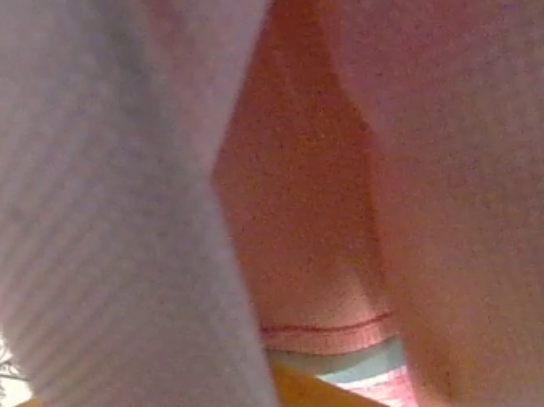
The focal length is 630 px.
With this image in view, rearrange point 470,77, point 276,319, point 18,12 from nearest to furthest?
point 18,12, point 470,77, point 276,319

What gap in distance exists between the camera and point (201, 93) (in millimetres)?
60

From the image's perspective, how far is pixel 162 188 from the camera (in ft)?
0.180

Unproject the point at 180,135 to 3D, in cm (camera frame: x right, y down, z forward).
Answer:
(-0.8, -0.6, 5.6)

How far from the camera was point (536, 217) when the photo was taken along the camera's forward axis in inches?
2.93

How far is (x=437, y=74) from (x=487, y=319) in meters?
0.033

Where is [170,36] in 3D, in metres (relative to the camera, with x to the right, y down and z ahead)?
(-0.009, -0.015, 0.056)

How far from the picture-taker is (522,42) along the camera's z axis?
67 millimetres

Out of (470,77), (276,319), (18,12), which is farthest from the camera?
(276,319)

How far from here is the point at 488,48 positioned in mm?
69

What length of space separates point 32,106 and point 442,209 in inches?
2.06

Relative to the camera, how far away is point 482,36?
0.069 m

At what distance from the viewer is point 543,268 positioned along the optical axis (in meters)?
0.077

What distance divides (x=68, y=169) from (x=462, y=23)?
0.045m

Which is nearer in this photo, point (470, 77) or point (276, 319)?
point (470, 77)

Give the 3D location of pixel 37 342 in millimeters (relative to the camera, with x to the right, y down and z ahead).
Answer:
(-22, 13, 58)

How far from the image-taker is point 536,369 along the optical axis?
0.084 metres

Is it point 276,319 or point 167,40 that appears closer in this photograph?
point 167,40

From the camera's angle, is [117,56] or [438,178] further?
[438,178]

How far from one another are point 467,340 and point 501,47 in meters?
0.040

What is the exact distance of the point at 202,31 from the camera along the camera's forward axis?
0.189 feet

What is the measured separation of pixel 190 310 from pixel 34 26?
0.029 meters
